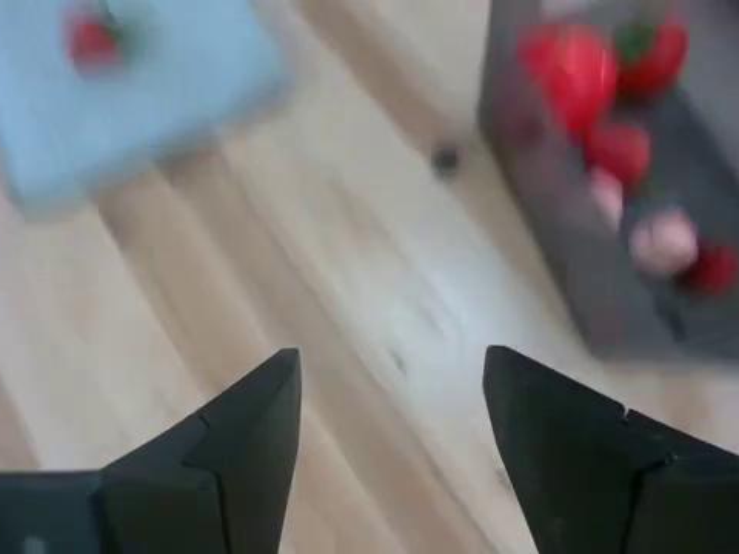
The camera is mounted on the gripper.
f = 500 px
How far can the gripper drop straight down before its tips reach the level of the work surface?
~15.5 cm
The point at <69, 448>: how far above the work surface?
~0.0 cm
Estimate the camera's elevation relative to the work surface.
~26.6 cm
